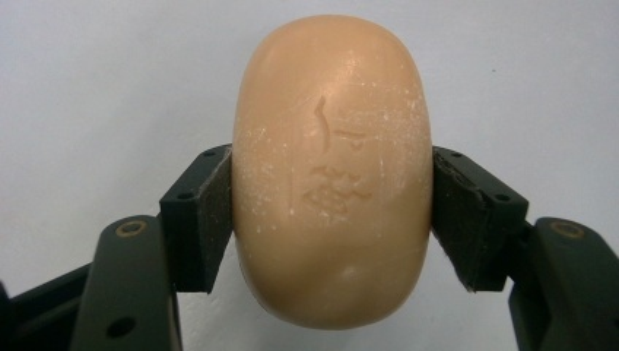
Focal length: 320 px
Input: Work out how far the spot at (301,288) is from the camera's viewpoint. Report lengths in centimeters. Just the number.
Output: 8.4
Input: Quick one: depth of the spot at (593,100) in centimeters? Just the number.
Output: 17.6
Input: Checking: how far is the spot at (301,288) from the spot at (135,53) in centimeters? Just the number.
Output: 15.6
Input: Which is closest to the camera between the spot at (329,253) and the spot at (31,113)?
Output: spot at (329,253)
Input: I want to know how far the spot at (581,79) is from the camera. Report lengths in centimeters. Just the number.
Output: 17.8
Input: How far is the spot at (593,100) away from the spot at (581,79) in centimeters? Just the number.
Output: 1.3
